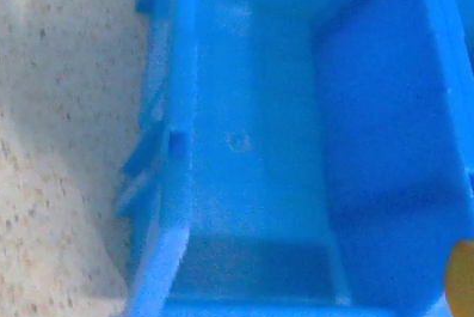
**left or right to line up w/ the blue tray near 354,48?**
Right.

**Along the approach axis only, how far from the fingertips to the blue tray near 354,48?**
22.3 cm.

